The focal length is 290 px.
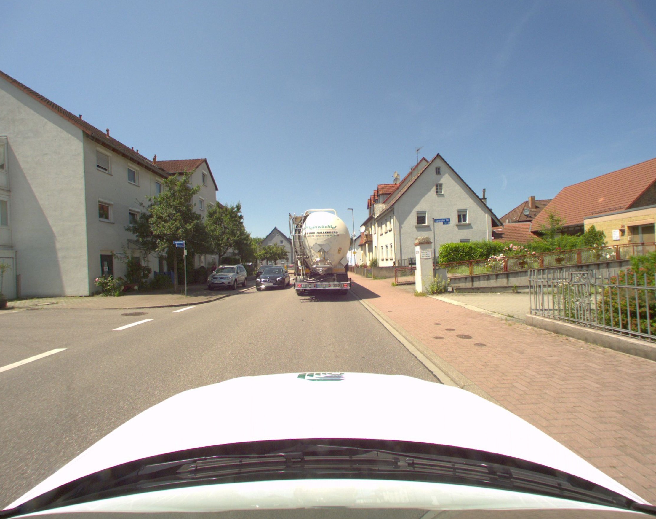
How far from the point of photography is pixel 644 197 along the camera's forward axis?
2450 centimetres

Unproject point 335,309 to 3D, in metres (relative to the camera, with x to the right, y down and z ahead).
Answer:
(0.24, 1.65, 9.63)

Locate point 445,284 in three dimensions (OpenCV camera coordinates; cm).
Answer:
(680, 146, 1702)

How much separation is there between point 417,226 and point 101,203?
2447cm

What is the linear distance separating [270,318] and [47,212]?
14401 millimetres

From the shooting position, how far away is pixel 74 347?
5504 millimetres

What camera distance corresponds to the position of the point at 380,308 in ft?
31.2

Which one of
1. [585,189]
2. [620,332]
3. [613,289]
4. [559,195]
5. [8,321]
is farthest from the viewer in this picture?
[559,195]

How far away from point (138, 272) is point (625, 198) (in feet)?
123

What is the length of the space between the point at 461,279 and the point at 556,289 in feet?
38.9

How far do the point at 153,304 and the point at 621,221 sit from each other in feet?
88.6

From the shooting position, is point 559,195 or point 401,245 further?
point 559,195

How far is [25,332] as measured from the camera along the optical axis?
6.68 meters

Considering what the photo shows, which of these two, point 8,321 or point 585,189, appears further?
point 585,189

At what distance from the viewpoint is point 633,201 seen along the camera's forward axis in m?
24.3

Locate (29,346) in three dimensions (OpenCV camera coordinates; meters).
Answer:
(-6.06, 1.74, 5.57)

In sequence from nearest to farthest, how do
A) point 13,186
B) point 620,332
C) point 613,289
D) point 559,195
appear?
point 620,332, point 613,289, point 13,186, point 559,195

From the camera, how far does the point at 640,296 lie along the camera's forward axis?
4452 millimetres

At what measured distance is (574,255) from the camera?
60.9 ft

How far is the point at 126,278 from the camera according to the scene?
15947 millimetres

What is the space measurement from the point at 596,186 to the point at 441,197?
16.9 meters

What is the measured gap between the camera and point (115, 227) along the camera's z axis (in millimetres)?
16127

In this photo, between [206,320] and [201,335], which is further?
[206,320]
